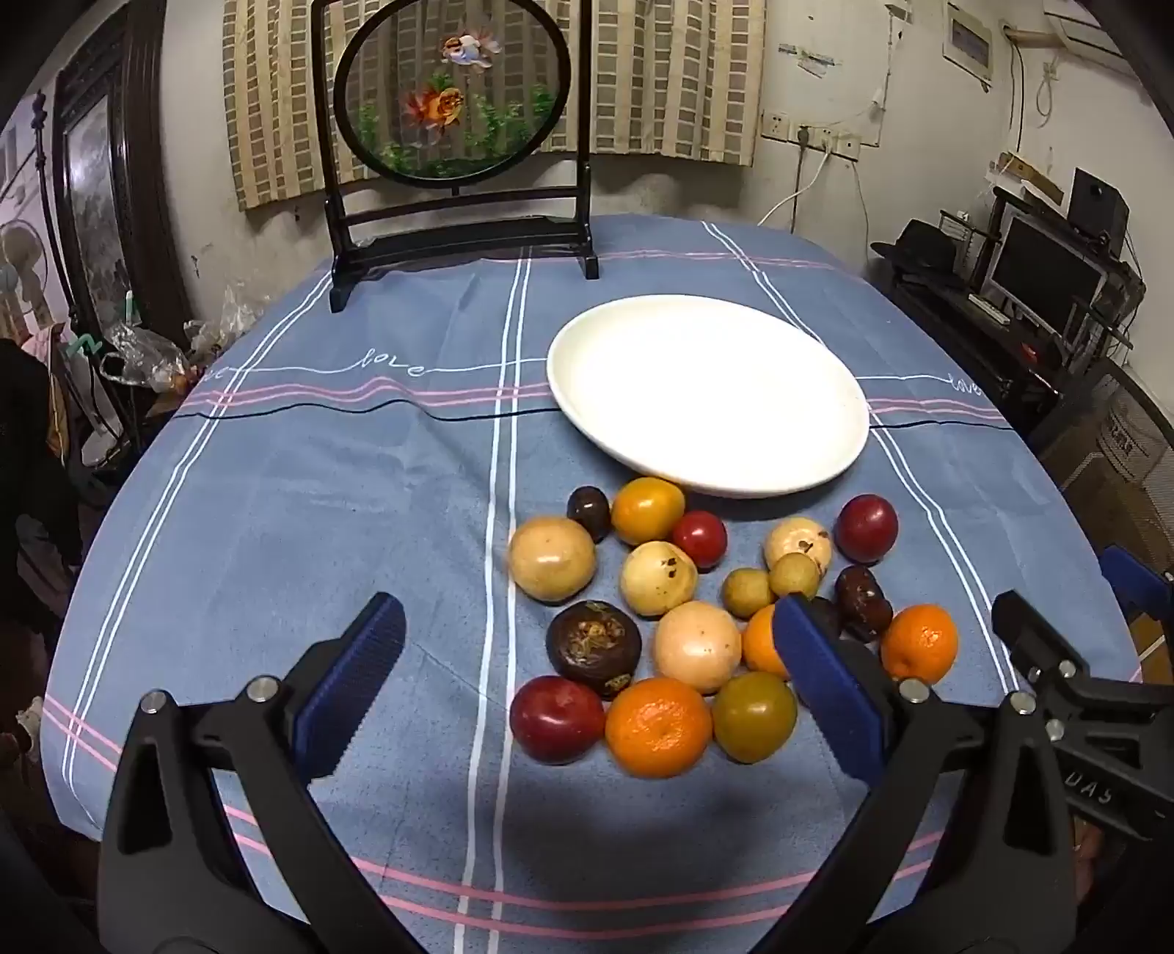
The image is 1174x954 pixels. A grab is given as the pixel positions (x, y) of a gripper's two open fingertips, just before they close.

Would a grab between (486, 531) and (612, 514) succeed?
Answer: No

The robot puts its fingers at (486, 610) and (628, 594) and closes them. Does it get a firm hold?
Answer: No

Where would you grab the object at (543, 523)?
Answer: [[490, 572], [615, 558]]

